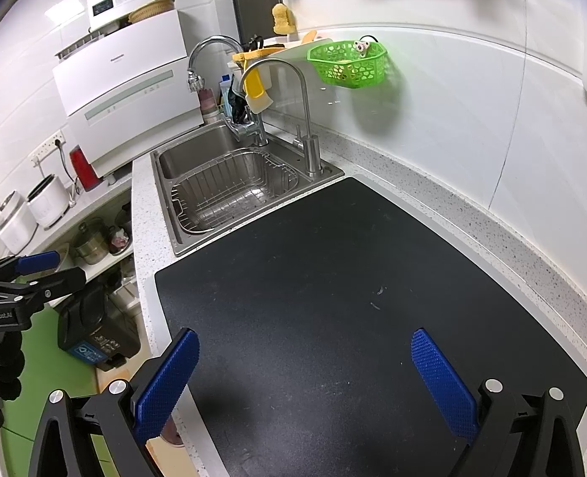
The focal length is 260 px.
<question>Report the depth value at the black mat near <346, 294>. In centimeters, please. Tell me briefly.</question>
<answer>Measured from the camera, the black mat near <346, 294> is 34.1 centimeters away.</answer>
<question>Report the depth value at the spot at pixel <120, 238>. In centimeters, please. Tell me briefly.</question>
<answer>Measured from the camera, the spot at pixel <120, 238> is 115.1 centimeters away.</answer>
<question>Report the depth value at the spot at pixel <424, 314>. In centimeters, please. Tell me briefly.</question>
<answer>Measured from the camera, the spot at pixel <424, 314> is 29.9 centimeters away.</answer>
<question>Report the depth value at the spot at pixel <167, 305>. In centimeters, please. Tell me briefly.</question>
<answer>Measured from the camera, the spot at pixel <167, 305> is 36.7 centimeters away.</answer>
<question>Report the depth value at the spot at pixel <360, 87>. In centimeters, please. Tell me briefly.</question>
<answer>Measured from the camera, the spot at pixel <360, 87> is 37.7 centimeters away.</answer>
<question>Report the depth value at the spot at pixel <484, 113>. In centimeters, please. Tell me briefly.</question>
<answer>Measured from the camera, the spot at pixel <484, 113> is 26.4 centimeters away.</answer>
